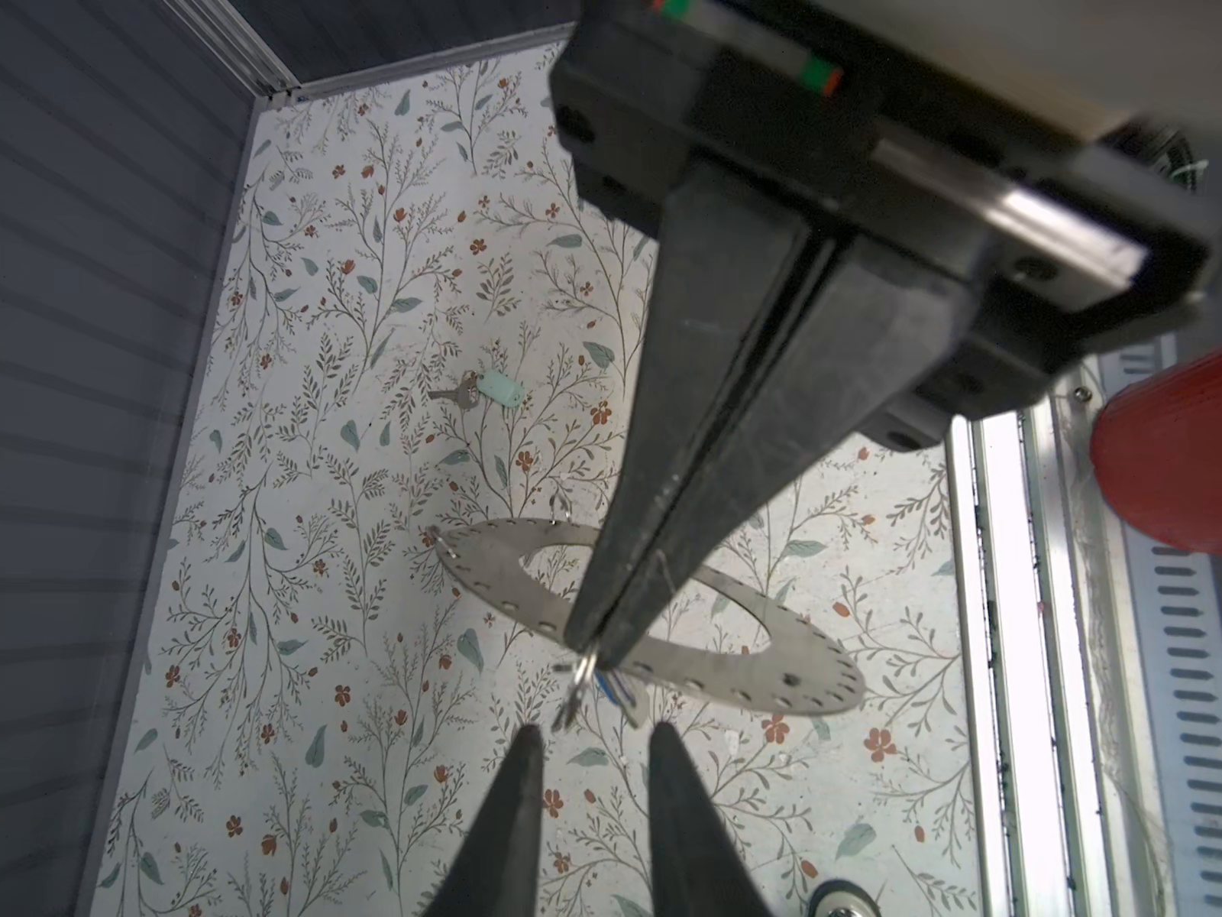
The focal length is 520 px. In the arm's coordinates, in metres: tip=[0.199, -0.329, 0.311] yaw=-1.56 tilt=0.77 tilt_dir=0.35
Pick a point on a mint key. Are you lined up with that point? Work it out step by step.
Mint key: pixel (489, 390)
Spot straight below the gripper: (712, 639)
Offset right in the image ≈ -0.181 m
Offset up in the image ≈ 0.196 m
Image right, in the arm's axes = (cos(yaw), sin(yaw)) = (cos(-1.56), sin(-1.56)) = (0.011, -1.000)
Image up, in the arm's axes = (-sin(yaw), cos(yaw)) = (1.000, 0.011)
Move = offset right · image right + offset up · image up = -0.181 · (0.011, -1.000) + 0.196 · (1.000, 0.011) = (0.194, 0.183) m
New position = tip + move = (0.199, -0.329) + (0.194, 0.183) = (0.393, -0.146) m
Distance to move = √(0.194² + 0.183²) = 0.267 m
Lined up (within 0.02 m)? 0.267 ≥ 0.02, so no
